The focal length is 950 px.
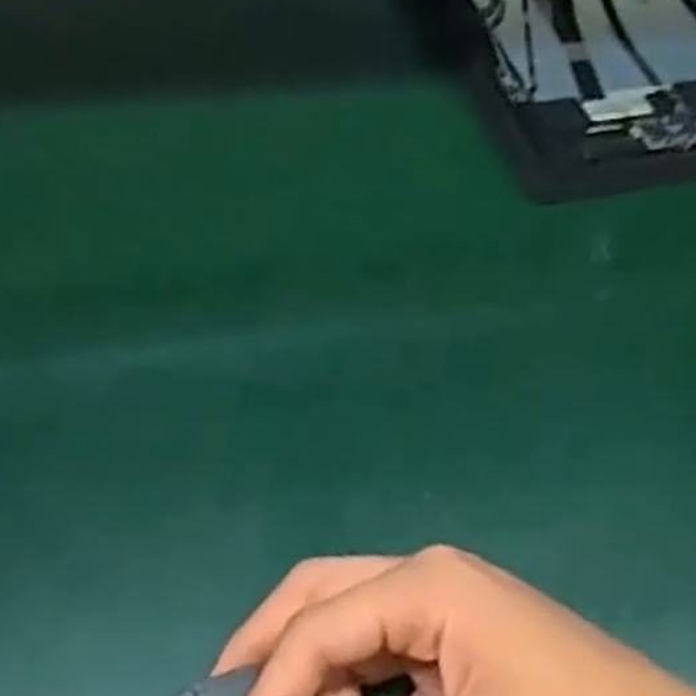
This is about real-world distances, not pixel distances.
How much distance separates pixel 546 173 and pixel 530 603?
0.252m

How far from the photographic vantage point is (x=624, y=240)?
1.548 ft

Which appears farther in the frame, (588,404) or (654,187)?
(654,187)

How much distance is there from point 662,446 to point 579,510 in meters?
0.051

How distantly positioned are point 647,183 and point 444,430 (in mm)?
181

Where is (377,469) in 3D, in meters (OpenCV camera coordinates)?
(0.012, 0.049, 0.394)

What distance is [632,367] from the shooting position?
0.437 metres

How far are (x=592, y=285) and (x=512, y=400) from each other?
0.269 feet

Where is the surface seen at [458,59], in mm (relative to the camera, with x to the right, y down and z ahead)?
(63, -164, 536)

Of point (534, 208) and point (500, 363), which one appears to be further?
point (534, 208)

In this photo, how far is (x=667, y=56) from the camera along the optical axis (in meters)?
0.531

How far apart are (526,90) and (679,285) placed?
128mm

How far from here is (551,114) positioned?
496 mm

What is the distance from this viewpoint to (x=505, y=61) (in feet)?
1.666

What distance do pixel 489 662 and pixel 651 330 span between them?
0.712 ft

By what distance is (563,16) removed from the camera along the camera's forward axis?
0.542 meters

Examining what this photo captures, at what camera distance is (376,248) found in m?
0.445

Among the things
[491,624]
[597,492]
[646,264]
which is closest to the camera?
[491,624]

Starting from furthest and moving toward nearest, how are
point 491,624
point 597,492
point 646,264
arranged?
point 646,264
point 597,492
point 491,624

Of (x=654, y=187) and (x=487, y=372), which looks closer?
(x=487, y=372)

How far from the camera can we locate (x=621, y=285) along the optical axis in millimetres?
460

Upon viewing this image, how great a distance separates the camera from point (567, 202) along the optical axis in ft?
1.566

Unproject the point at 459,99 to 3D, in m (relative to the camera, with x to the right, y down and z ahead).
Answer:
(0.061, -0.136, 0.514)
